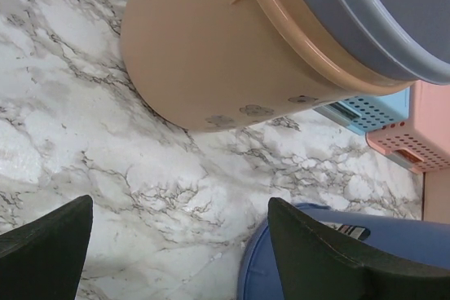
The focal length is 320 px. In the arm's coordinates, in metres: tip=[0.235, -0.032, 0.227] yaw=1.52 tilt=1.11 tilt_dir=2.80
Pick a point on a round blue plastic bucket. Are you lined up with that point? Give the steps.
Round blue plastic bucket: at (421, 241)
Where the gripper would land if lowered vertically: (83, 210)
Offset right in the picture ≈ 0.241 m
Offset up in the picture ≈ -0.029 m
Picture right, in the arm's axes = (cos(yaw), sin(yaw)) = (cos(1.52), sin(1.52)) = (0.051, 0.999)
Picture up, in the arm's axes = (-sin(yaw), cos(yaw)) = (-0.999, 0.051)
Move = offset right × picture right + offset up × picture up = 0.241 × (0.051, 0.999) + (-0.029) × (-0.999, 0.051) = (0.041, 0.239) m
New position = tip + move = (0.235, -0.032) + (0.041, 0.239) = (0.276, 0.207) m
Distance to move = √(0.041² + 0.239²) = 0.242 m
Lined up (within 0.02 m)? 0.242 ≥ 0.02, so no
